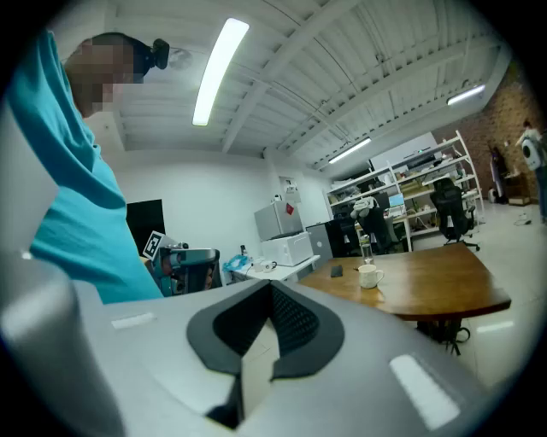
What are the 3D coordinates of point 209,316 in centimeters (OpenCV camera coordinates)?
(-3.2, 5.2, 5.3)

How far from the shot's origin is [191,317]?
4.9 cm

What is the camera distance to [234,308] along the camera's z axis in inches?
2.59

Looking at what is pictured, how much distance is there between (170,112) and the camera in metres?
1.739

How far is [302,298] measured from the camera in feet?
0.245

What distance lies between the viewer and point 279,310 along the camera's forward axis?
0.091 metres

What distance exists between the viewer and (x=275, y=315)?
0.312 feet

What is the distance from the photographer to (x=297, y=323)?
0.223 feet

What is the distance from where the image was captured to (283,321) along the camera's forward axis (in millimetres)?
83

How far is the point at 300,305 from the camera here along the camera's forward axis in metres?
0.068
